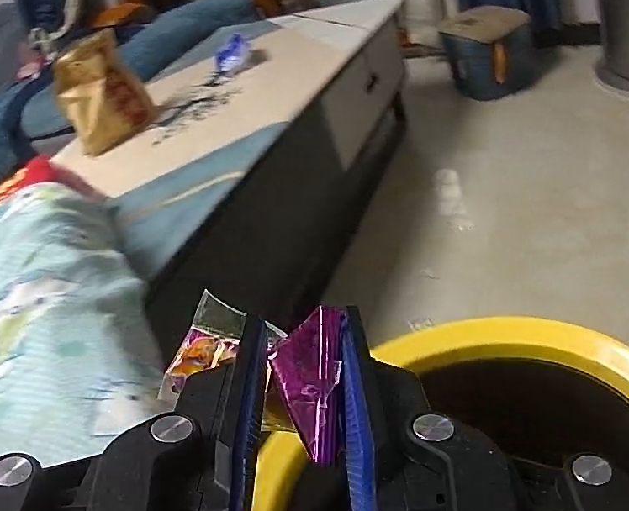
Give me the depth of the purple foil wrapper at (319, 389).
Roughly 0.109 meters
What is the distance between the purple foil wrapper at (319, 389) and the yellow-rimmed bin at (589, 355), measured point to point?
Roughly 0.244 meters
What distance separates the yellow-rimmed bin at (589, 355) from the camera?
Roughly 0.284 meters
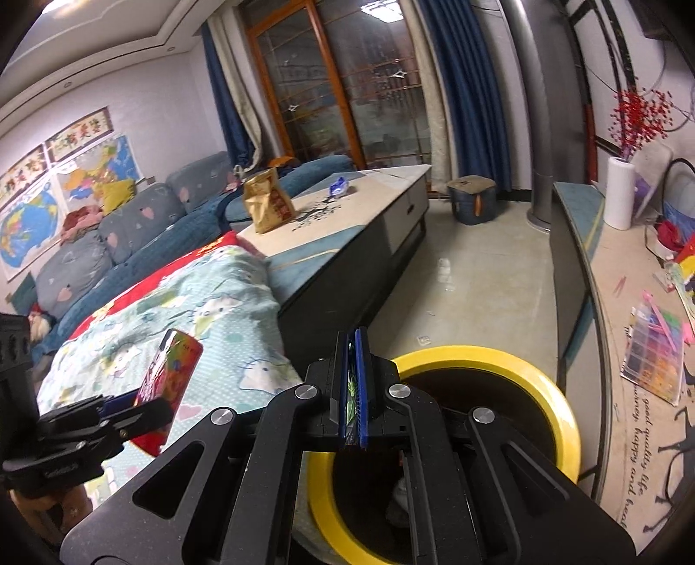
Give me the depth of the gold bag at (267, 202).
Roughly 1.054 meters
What is the distance between the bin at (552, 400) and the gold bag at (267, 202), measured point to point?
Roughly 1.107 meters
What distance separates the coffee table at (348, 213) from the camera?
Roughly 1.027 meters
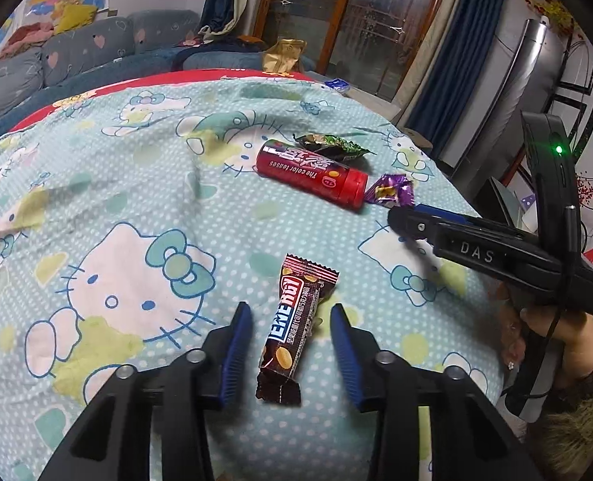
Give me the depth of the bed at (93, 196).
Roughly 0.137 meters
What is the distance between the bed at (93, 196) and the chocolate bar at (292, 327), measured point to point?
Roughly 0.174 meters
What distance separates the point at (347, 370) from the camera?
Roughly 0.082 meters
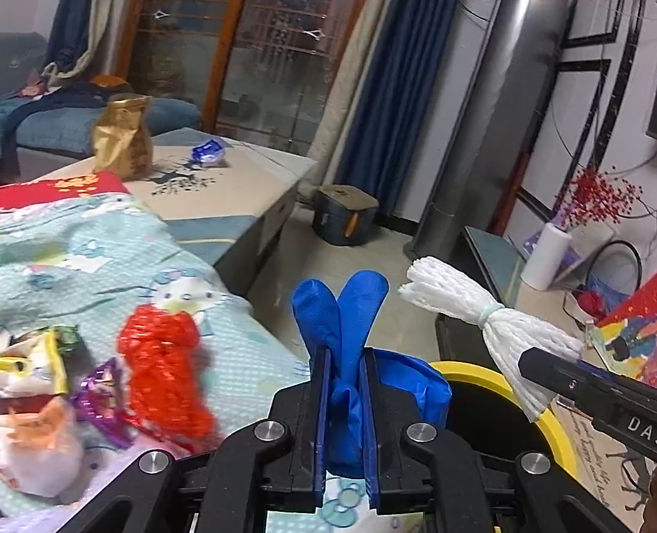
Give me the depth of the purple foil wrapper at (100, 397).
Roughly 0.214 meters
What is the distance between the crumpled blue plastic bag at (348, 355) and the purple foil wrapper at (100, 397), measured point to point?
Roughly 0.205 meters
What distance separates the crumpled blue plastic bag at (348, 355) from the camera?
Roughly 0.114 meters
